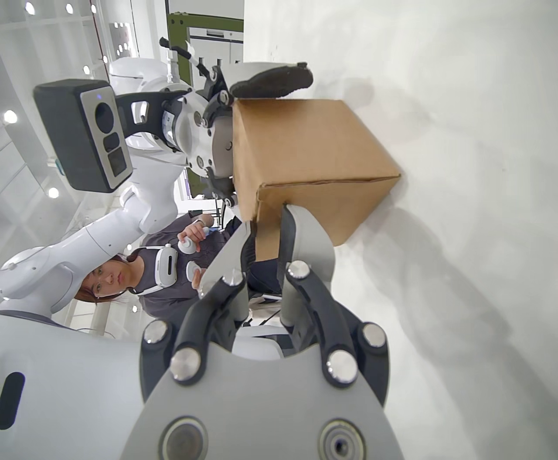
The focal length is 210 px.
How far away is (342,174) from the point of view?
0.11 m

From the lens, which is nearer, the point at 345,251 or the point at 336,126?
the point at 336,126

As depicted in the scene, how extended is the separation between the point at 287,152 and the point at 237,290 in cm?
7.5

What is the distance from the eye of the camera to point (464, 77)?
0.07 m

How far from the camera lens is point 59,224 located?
4.17 meters

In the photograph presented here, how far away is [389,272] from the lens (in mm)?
126

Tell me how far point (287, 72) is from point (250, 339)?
509mm

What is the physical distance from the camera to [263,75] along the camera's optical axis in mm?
117

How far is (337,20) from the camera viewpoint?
139 mm

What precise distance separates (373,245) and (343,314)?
3.05 inches

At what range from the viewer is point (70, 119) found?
114 mm

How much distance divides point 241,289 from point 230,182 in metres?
0.14

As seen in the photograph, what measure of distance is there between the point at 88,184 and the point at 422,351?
23.5 centimetres

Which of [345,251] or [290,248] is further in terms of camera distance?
[345,251]

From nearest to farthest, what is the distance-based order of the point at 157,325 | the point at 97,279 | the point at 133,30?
the point at 157,325 < the point at 97,279 < the point at 133,30

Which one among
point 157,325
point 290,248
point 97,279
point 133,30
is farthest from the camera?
point 133,30

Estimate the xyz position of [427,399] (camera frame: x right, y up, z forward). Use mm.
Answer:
(88, -101, 104)

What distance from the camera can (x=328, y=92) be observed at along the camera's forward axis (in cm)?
16.6

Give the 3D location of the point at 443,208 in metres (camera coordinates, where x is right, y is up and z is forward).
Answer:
(0.078, 0.005, 0.090)

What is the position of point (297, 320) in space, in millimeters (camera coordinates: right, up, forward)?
(10, -42, 84)

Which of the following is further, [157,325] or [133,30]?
[133,30]

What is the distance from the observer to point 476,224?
0.08 meters

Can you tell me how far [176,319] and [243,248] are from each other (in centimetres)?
4.2
